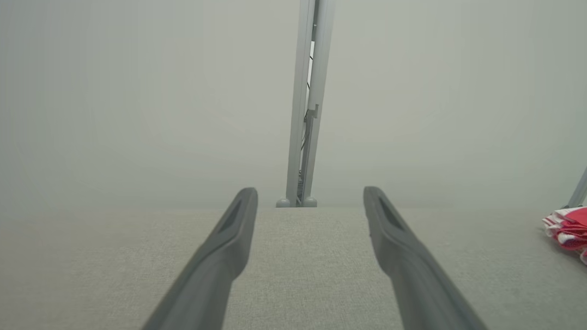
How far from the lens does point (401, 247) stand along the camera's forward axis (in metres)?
0.072

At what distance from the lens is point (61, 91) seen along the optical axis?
0.581 meters

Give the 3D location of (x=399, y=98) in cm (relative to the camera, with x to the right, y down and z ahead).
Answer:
(27.2, -17.1, 67.9)

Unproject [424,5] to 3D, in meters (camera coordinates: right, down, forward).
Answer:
(0.303, -0.371, 0.604)

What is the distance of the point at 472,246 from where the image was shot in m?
0.357

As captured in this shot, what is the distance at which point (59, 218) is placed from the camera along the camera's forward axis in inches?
15.02

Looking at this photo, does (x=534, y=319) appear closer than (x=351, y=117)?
Yes

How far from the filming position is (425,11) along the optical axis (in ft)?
1.999

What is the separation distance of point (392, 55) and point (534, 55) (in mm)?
412

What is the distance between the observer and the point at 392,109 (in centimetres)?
68.7

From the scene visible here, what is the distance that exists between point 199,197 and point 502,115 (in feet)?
2.844

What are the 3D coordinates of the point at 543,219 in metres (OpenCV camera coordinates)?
(0.446, 0.097, 0.431)

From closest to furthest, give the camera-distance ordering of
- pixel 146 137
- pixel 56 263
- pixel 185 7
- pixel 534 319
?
1. pixel 534 319
2. pixel 56 263
3. pixel 185 7
4. pixel 146 137

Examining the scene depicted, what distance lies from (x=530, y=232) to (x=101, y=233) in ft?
2.122

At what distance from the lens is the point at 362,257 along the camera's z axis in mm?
321

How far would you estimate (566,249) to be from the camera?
0.367 meters

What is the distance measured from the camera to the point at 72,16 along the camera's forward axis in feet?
1.757

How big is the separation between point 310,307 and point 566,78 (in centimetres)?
96.9

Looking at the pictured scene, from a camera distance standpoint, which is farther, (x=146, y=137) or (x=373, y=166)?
(x=373, y=166)

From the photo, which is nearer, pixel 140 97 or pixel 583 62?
pixel 140 97

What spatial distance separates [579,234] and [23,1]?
101.9cm

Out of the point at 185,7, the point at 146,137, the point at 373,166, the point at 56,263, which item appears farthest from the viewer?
the point at 373,166

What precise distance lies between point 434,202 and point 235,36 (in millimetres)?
722
